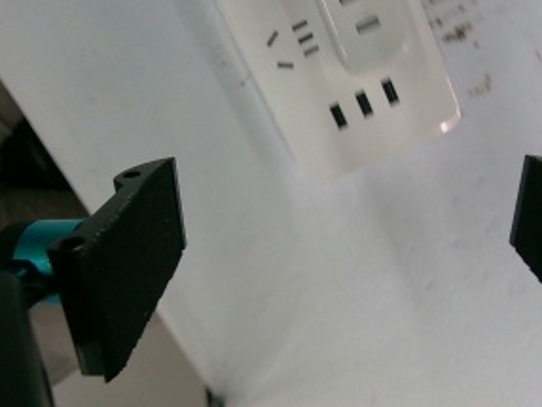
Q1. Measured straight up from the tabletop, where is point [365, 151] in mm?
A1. 29 millimeters.

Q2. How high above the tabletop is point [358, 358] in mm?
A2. 0 millimeters.

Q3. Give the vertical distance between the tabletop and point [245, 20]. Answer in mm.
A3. 28 millimeters.

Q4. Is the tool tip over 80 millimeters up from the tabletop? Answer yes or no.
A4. Yes.

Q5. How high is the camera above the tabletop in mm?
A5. 236 millimeters.

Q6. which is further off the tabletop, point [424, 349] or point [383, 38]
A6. Point [383, 38].

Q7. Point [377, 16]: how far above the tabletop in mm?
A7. 29 millimeters.

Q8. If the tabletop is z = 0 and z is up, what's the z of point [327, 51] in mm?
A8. 29 millimeters.

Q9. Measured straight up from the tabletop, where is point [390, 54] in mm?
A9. 29 millimeters.

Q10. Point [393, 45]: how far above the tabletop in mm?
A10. 29 millimeters.

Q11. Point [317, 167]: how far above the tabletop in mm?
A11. 30 millimeters.

